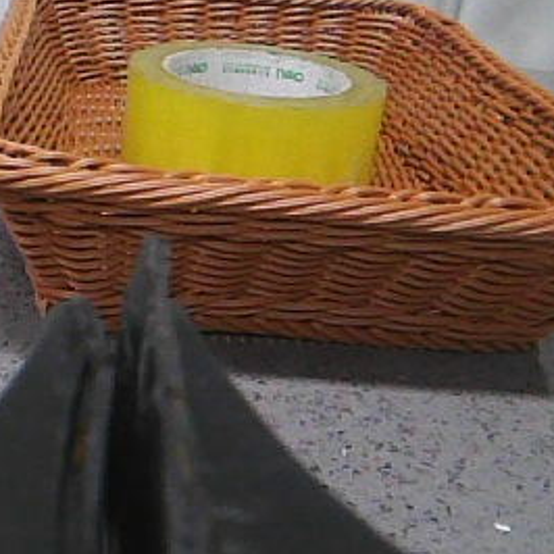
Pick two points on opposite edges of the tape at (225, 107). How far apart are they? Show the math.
Physical size ~ 10.3 cm
Opposite edges: (128, 100), (379, 120)
Apparent size = sqrt((379 - 128)**2 + (120 - 100)**2) = 252 px
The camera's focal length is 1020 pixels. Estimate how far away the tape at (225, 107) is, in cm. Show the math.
Depth = focal length * physical size / apparent size = 1020 * 10.3 / 252 = 41.7 cm
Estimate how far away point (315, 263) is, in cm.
31.5
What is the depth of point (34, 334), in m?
0.34
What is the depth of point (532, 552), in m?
0.26
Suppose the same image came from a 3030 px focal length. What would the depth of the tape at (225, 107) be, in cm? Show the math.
Depth = focal length * physical size / apparent size = 3030 * 10.3 / 252 = 123.8 cm
